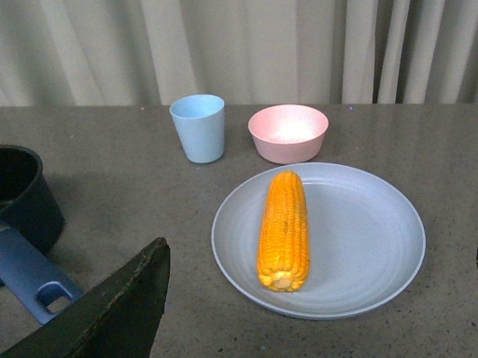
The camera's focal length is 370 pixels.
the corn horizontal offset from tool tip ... 1.5 cm to the left
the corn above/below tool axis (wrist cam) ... 17.2 cm down
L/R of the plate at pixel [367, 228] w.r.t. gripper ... Right
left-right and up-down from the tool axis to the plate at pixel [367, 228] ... 7.7 cm to the right and 20.7 cm down
